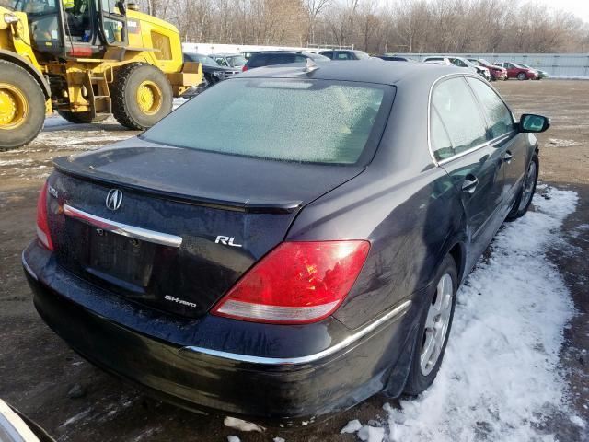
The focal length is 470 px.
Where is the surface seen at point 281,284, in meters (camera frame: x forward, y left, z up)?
(1.58, 0.04, -0.21)

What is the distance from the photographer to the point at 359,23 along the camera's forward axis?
254ft

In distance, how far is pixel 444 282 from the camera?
2434 mm

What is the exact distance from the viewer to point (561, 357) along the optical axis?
105 inches

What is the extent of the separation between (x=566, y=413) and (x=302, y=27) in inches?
2676

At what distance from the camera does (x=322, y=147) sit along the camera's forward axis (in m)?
2.18

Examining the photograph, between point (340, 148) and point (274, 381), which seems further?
point (340, 148)

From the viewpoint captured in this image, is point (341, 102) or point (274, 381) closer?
point (274, 381)

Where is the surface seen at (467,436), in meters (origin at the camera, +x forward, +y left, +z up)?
(2.08, -0.77, -0.96)

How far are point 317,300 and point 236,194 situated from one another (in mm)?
473

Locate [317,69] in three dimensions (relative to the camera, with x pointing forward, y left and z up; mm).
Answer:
(2814, -135, 905)

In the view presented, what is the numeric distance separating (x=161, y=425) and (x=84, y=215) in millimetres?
1002

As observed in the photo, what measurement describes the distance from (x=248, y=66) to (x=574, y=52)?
82377 millimetres

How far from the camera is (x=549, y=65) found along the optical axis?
164 feet

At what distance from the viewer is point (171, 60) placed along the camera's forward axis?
440 inches

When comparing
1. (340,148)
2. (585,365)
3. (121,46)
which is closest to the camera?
(340,148)

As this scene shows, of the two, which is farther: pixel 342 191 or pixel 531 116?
pixel 531 116

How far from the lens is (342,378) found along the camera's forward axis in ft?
5.52

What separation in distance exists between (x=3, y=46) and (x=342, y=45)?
72117mm

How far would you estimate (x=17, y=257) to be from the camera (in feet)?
12.4

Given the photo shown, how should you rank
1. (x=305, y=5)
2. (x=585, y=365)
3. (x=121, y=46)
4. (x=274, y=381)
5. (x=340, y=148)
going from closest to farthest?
(x=274, y=381), (x=340, y=148), (x=585, y=365), (x=121, y=46), (x=305, y=5)

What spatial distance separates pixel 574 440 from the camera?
209cm

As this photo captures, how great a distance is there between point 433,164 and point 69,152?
7162 mm
